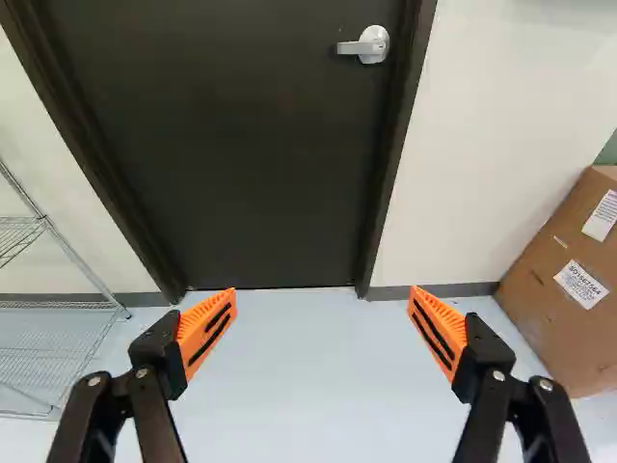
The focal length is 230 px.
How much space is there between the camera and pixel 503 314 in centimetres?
106.2

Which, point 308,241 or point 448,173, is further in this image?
point 308,241

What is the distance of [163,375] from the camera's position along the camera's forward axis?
0.354 ft

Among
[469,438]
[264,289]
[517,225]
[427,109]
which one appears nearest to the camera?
[469,438]

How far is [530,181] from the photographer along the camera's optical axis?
2.589ft

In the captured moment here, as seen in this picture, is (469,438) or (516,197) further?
(516,197)

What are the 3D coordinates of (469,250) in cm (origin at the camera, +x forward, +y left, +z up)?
(99.2, -66.1, -3.9)

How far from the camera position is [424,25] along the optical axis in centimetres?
51.1

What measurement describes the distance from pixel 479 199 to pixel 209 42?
98.1 cm

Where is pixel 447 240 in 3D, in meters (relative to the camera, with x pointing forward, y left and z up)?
(0.962, -0.550, 0.003)

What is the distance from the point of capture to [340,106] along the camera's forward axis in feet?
2.261

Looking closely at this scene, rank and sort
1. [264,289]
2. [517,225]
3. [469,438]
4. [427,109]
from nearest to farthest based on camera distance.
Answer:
[469,438] < [427,109] < [517,225] < [264,289]

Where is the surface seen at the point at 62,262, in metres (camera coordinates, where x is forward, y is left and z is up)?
(0.982, 1.117, -0.094)

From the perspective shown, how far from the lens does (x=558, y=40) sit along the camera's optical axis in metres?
0.544

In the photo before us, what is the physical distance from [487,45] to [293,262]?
977 millimetres

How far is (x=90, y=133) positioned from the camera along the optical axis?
662 millimetres

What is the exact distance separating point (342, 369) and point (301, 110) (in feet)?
3.018

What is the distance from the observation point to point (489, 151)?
735 mm

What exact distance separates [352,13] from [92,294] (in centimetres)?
151.0

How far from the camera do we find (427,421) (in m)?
0.753

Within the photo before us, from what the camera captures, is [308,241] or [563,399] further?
[308,241]

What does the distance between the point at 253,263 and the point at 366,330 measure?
0.603 meters

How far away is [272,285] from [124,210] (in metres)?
0.679
